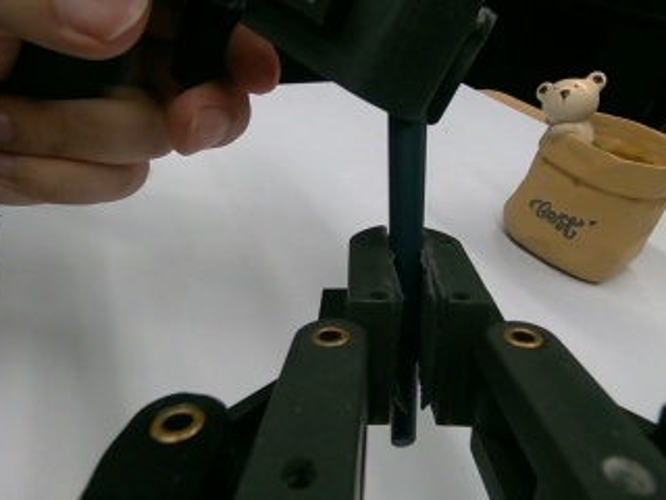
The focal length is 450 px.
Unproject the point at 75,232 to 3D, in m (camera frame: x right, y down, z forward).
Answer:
(-0.141, -0.010, 0.258)

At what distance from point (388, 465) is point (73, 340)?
0.459ft

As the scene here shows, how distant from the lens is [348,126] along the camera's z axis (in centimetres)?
42.3

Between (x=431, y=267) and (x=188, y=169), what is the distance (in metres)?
0.27

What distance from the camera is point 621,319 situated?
9.15 inches

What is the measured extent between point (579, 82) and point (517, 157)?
179 millimetres

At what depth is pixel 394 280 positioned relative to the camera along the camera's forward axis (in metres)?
0.08

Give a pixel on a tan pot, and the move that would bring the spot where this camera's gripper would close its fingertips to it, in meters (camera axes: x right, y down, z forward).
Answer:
(598, 196), offset (0.124, -0.034, 0.117)

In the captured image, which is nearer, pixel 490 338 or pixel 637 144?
pixel 490 338

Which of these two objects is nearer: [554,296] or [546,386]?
[546,386]

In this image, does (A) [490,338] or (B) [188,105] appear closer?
(A) [490,338]

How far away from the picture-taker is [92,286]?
0.737 feet

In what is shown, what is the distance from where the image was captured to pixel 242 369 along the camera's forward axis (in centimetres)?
19.1

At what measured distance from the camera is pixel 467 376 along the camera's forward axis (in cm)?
7.8

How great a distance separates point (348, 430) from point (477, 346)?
31 mm

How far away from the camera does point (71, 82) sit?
13.6 centimetres

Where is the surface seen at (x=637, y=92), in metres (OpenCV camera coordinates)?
(0.929, -0.479, 1.310)

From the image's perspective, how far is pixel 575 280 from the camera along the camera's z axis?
257 mm
